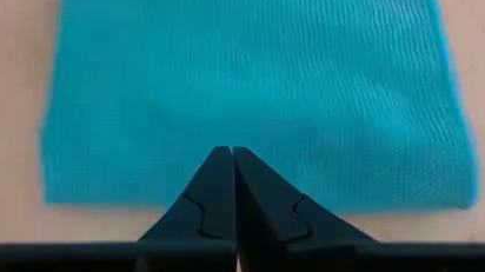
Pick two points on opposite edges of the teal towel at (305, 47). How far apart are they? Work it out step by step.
True size ≈ 16.0 cm
Opposite edges: (58, 47), (445, 47)
Size in pixels = 445 − 58 = 387 px
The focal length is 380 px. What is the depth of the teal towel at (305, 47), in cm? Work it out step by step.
Distance = focal length × true size ÷ size in pixels = 380 × 16.0 ÷ 387 = 15.7 cm
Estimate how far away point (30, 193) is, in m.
0.151
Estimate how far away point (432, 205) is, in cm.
13.3
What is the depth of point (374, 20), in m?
0.156
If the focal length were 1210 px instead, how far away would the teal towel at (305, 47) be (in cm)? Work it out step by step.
Distance = focal length × true size ÷ size in pixels = 1210 × 16.0 ÷ 387 = 50.0 cm
